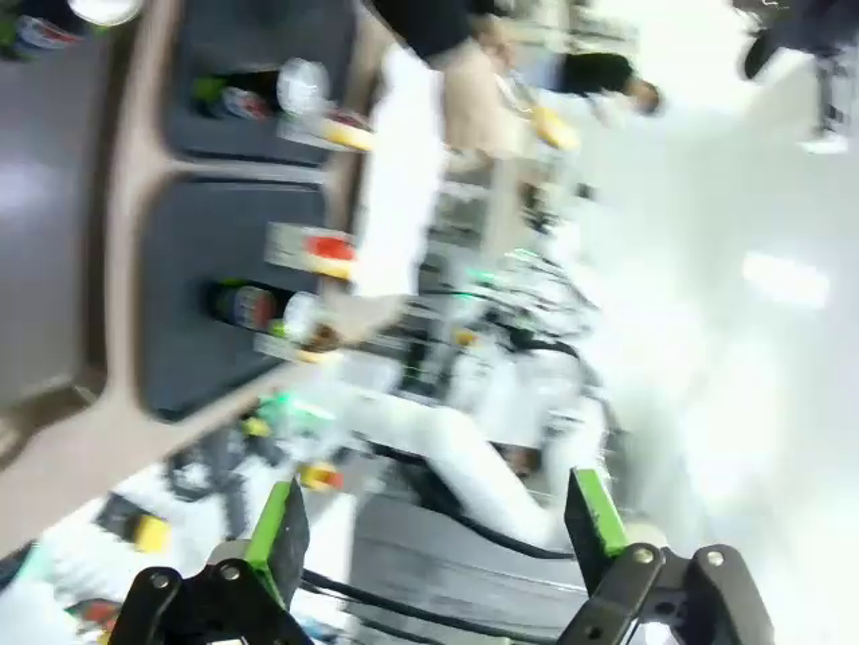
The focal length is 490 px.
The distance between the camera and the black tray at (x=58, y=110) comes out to 10.2 in.
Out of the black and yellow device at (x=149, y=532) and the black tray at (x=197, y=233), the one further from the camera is the black and yellow device.
